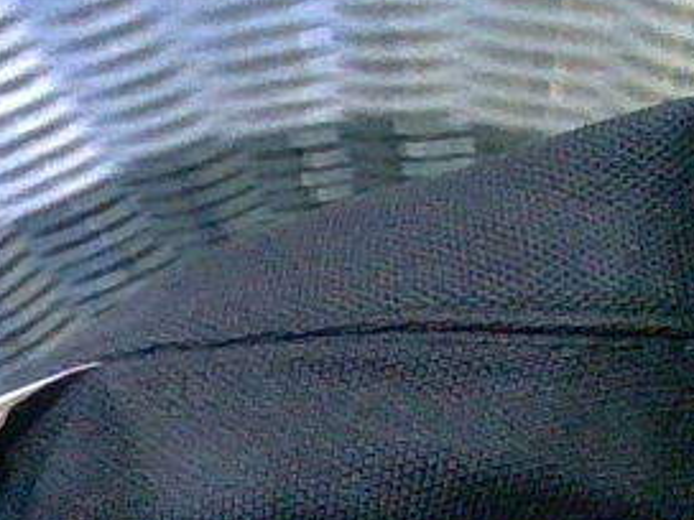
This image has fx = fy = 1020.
Input: If you measured straight from the point at x=567, y=426 to the point at x=460, y=493 with a ruler, what would you get?
Output: approx. 1.1 centimetres
Input: Find the depth of the point at x=401, y=238.
Output: approx. 10.0 centimetres
Input: please estimate depth for the point at x=460, y=493
Output: approx. 8.6 centimetres
